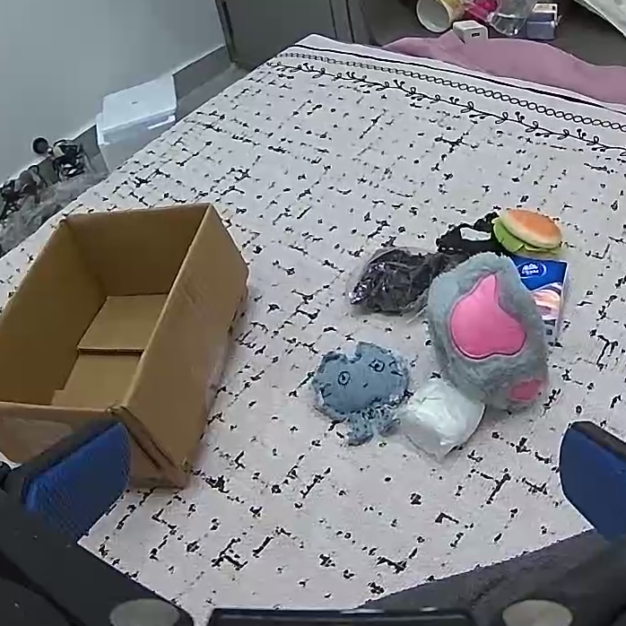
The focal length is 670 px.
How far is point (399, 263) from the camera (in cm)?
51.4
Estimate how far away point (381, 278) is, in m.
0.507
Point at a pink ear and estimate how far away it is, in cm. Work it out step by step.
Pixel: (481, 329)
Endpoints: (467, 294), (499, 354)
Apparent size = √((499 − 467)² + (354 − 294)²) = 68 px
Physical size ≈ 4.1 cm
Depth = focal length × physical size ÷ apparent size = 670 × 4.1 ÷ 68 = 40.4 cm
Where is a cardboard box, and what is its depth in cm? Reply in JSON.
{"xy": [117, 321], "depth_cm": 56.0}
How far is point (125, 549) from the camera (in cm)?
40.1
